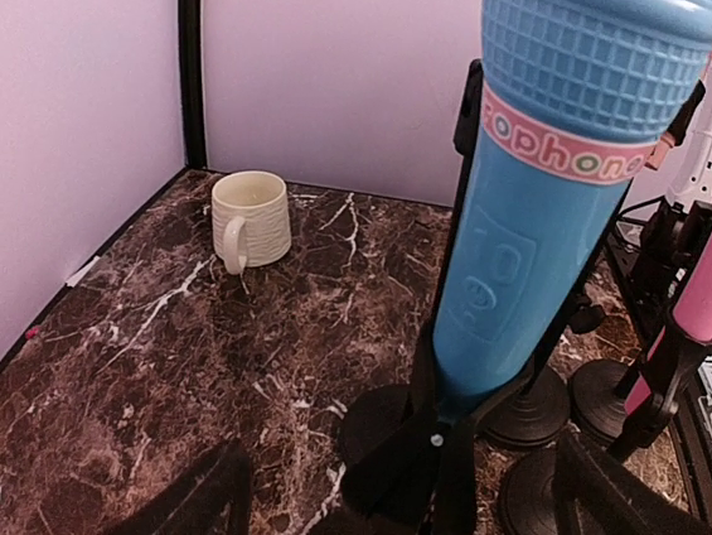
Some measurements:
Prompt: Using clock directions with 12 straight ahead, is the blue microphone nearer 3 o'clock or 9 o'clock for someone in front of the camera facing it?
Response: 9 o'clock.

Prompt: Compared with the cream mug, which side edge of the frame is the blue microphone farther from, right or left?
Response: Left.

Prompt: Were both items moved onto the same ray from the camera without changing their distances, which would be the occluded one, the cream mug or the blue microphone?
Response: The cream mug.

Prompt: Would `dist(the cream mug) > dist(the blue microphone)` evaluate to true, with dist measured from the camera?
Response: Yes.

